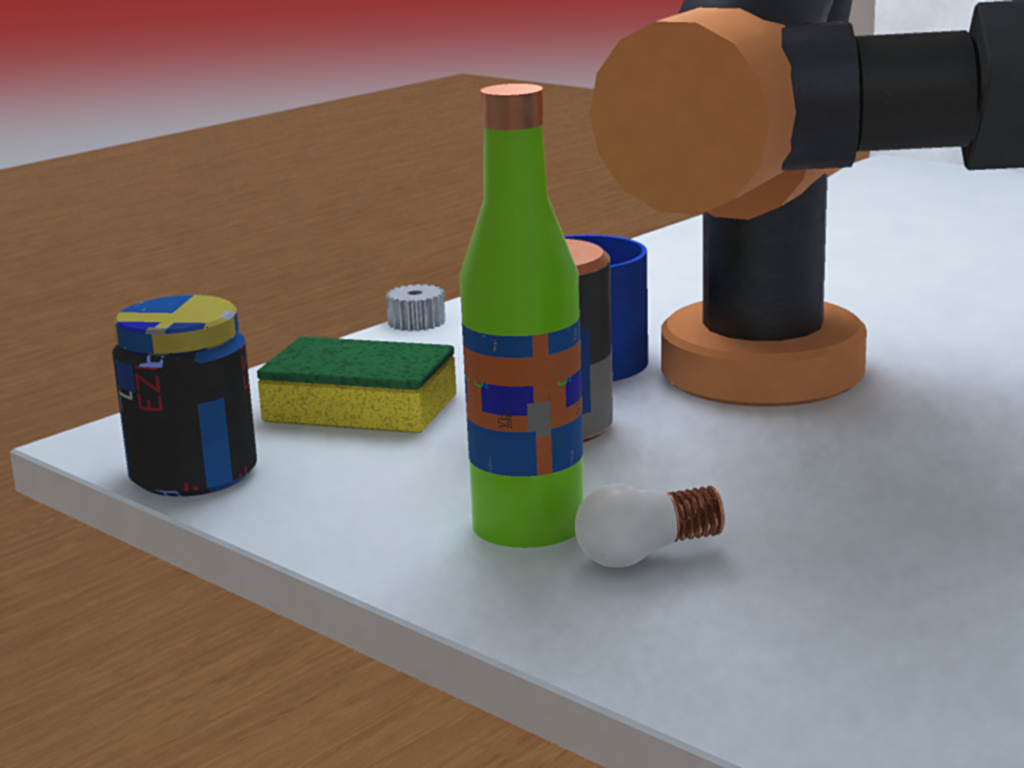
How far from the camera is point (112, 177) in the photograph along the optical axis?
548.3 centimetres

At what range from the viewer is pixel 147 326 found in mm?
888

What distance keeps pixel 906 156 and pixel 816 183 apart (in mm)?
699

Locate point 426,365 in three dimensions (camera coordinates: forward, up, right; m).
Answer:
(1.007, 0.011, -0.053)

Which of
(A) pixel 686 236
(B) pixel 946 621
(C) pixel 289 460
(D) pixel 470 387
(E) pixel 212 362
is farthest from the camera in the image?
(A) pixel 686 236

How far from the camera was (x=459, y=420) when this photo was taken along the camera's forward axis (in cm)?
101.1

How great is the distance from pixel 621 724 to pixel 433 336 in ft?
1.738

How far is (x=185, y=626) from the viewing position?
2464mm

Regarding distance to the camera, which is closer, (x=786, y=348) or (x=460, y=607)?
(x=460, y=607)

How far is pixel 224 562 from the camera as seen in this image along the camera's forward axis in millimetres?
862

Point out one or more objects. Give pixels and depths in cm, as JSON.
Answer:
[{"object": "sponge", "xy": [357, 384], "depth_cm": 99.2}, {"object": "gear", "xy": [415, 307], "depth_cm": 117.6}]

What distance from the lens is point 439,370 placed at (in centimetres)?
101.8

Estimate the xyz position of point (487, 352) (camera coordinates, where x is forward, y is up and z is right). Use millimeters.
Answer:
(806, 16, -12)

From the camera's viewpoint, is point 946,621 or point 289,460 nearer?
point 946,621

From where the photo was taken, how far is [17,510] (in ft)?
9.509

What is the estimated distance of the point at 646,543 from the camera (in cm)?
79.6

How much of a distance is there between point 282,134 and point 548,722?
218.05 inches

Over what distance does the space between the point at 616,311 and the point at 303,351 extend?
20.3cm
